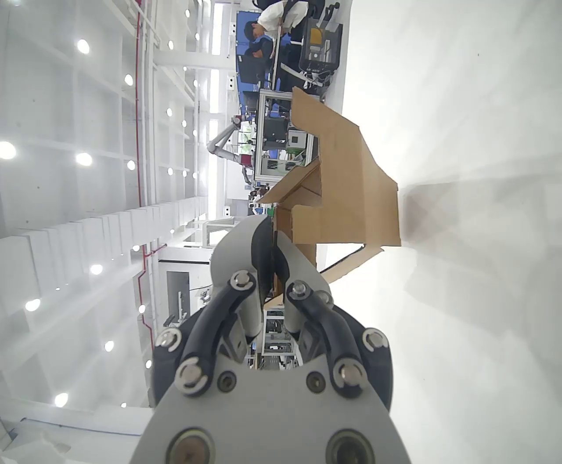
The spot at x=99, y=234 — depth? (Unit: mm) 4222
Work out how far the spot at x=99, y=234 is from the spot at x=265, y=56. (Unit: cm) 451
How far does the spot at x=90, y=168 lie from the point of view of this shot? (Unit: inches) 193
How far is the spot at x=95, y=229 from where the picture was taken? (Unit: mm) 4125
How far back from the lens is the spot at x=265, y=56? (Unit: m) 2.67
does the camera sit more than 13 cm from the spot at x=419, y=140 yes
